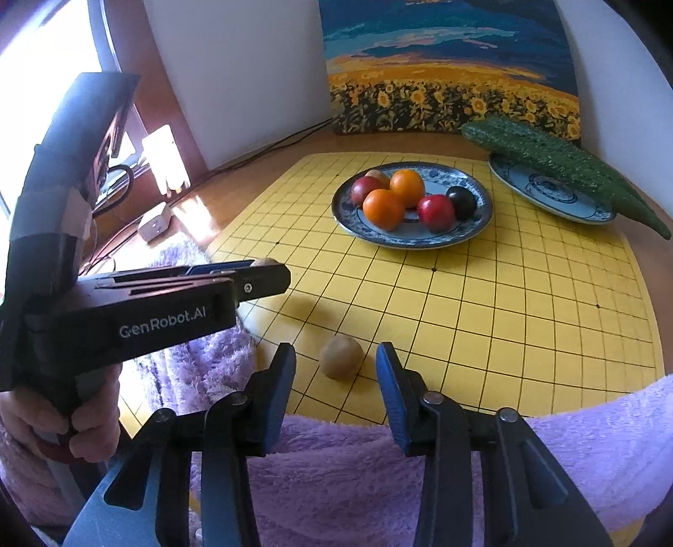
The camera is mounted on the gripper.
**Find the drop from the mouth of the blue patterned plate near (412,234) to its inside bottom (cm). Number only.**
1.1

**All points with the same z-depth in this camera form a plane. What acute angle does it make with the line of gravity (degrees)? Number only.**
45

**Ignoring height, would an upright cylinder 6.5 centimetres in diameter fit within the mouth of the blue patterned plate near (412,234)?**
Yep

